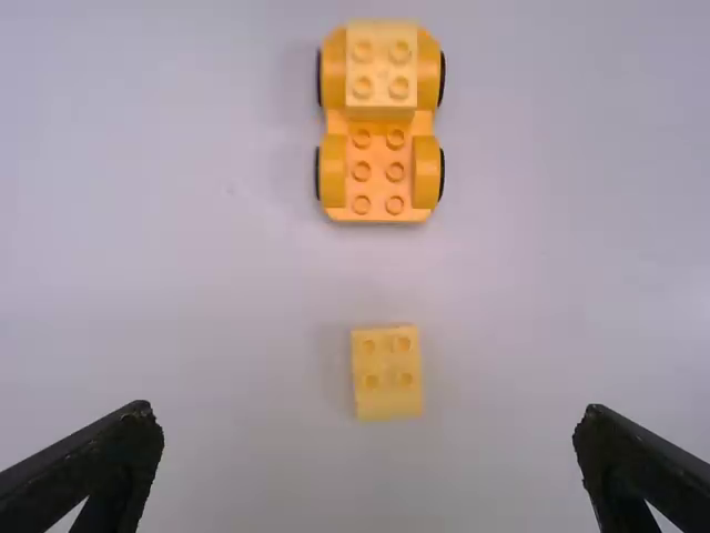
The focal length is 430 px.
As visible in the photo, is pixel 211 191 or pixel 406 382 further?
pixel 211 191

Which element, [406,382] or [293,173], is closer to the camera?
[406,382]

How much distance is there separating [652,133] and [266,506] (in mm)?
284

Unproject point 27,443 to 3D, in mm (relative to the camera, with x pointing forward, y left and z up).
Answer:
(220, 173, -88)

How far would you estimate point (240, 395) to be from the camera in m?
0.222

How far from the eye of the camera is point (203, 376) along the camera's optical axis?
22.2 centimetres

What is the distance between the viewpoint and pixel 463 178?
0.751ft

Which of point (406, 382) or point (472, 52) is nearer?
point (406, 382)

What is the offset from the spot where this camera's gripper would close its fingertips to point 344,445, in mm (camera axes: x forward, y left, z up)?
(127, 11, -55)

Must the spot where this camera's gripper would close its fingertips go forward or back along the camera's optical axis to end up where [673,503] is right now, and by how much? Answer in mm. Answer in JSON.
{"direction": "back", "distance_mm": 28}

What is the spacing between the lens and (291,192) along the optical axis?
0.227 m

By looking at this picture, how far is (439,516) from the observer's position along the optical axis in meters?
0.221

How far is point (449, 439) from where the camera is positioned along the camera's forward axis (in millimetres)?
223

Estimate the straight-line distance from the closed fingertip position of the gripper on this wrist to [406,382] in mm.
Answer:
111

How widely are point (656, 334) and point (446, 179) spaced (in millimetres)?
138

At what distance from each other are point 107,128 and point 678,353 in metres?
0.325

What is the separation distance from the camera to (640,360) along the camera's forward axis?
226mm

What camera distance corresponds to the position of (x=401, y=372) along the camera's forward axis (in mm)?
202

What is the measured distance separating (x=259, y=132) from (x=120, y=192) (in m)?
0.079

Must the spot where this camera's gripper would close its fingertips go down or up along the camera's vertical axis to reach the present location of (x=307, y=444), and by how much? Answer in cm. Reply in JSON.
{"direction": "down", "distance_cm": 5.5}

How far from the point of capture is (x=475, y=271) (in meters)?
0.227

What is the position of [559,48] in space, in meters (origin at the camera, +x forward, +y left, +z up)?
(0.233, -0.106, 0.121)

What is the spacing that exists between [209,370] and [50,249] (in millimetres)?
105

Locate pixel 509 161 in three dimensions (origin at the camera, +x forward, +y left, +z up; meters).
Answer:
(0.230, -0.077, 0.058)

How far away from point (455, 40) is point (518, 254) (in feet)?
0.395
